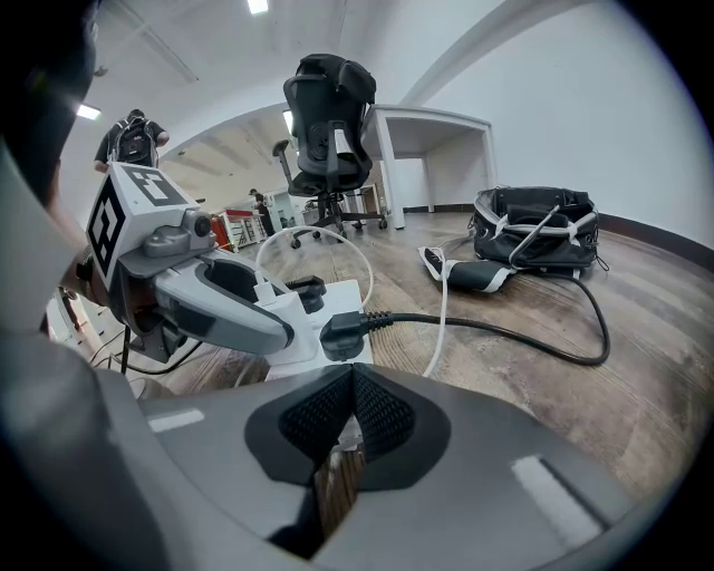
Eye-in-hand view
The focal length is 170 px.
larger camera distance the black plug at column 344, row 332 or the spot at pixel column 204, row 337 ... The black plug at column 344, row 332
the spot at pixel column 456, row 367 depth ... 126 mm
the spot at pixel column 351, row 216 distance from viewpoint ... 1186 mm
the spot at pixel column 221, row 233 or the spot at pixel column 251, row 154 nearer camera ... The spot at pixel column 221, row 233
